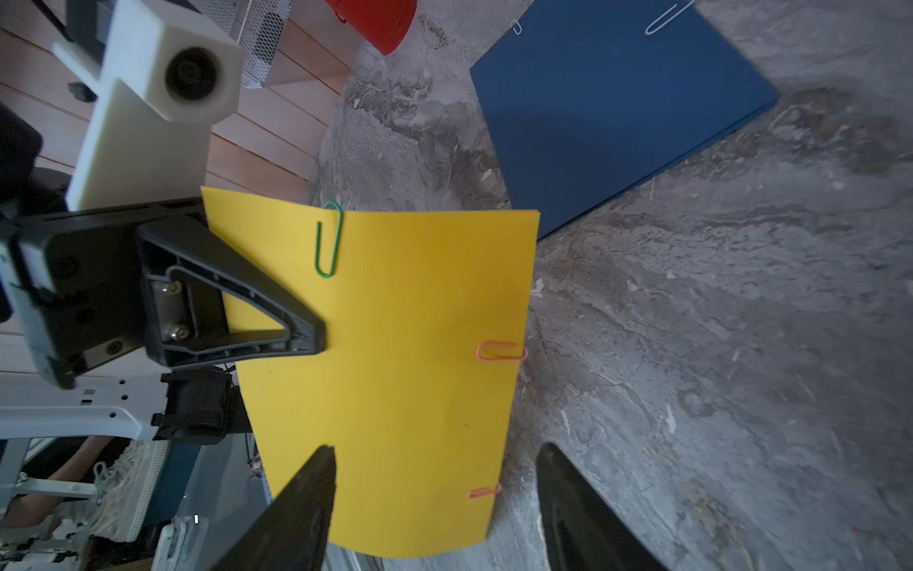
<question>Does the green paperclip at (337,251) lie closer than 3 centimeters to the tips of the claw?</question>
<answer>No</answer>
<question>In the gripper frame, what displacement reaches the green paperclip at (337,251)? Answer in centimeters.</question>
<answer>3.6 centimeters to the left; 4.8 centimeters up; 4.0 centimeters forward</answer>
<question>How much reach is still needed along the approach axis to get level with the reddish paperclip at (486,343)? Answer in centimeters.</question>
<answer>Roughly 3.8 centimeters</answer>
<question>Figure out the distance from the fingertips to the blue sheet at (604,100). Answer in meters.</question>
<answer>Roughly 0.253 meters</answer>
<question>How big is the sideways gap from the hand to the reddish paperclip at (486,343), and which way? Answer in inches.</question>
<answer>0.7 inches to the right</answer>
